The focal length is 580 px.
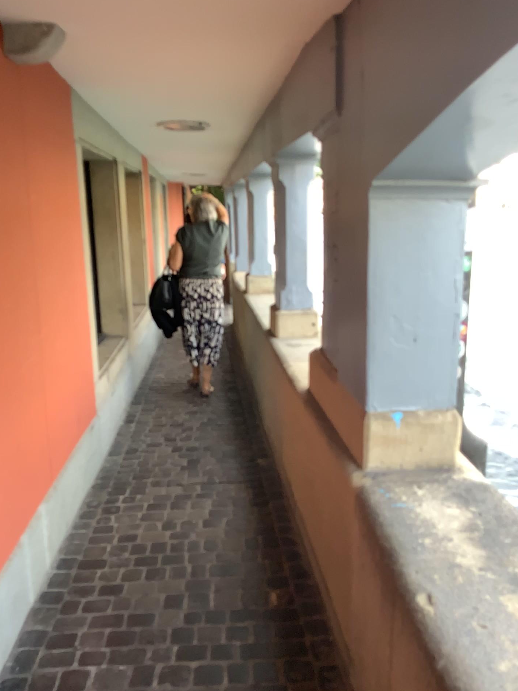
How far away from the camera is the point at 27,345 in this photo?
225 cm

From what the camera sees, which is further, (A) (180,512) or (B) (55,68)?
(A) (180,512)

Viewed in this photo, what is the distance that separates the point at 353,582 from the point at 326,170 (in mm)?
1297

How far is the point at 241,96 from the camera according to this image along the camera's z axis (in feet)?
10.5

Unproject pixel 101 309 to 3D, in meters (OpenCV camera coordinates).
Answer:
(-1.21, -0.28, 4.45)

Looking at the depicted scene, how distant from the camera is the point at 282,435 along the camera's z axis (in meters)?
3.05

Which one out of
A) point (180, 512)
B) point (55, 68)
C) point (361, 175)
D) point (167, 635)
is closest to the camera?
point (361, 175)

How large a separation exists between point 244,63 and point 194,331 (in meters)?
2.44

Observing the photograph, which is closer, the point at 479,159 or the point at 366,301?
the point at 479,159

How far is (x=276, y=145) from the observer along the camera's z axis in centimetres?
335

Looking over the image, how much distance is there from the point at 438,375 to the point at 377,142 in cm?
72

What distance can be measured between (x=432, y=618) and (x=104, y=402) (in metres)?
2.79

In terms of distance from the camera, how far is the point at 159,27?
6.94 ft

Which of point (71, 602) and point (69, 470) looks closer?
point (71, 602)

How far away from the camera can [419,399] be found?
69.7 inches

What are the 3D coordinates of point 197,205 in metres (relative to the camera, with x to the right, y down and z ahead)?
(-0.48, -1.09, 4.50)

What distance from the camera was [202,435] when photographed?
3.93 meters

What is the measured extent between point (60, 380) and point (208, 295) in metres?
2.11

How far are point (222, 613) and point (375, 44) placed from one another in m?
1.94

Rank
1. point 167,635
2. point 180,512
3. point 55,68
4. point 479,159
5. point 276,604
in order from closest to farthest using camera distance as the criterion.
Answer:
point 479,159
point 167,635
point 276,604
point 55,68
point 180,512

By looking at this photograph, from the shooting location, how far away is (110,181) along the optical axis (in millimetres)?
4495

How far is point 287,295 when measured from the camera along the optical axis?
382cm

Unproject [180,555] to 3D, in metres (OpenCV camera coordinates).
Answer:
(-0.34, 0.91, 2.52)
